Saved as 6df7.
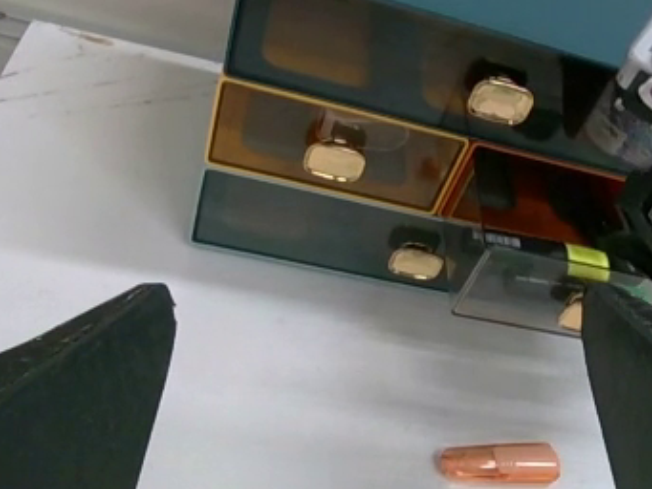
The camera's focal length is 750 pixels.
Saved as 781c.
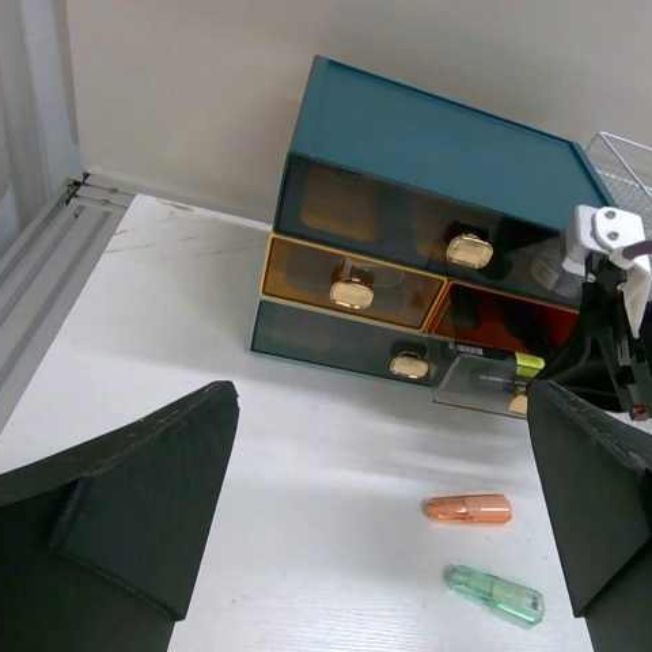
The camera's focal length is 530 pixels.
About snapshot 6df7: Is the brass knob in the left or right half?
right
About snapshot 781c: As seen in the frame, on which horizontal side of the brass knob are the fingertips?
left
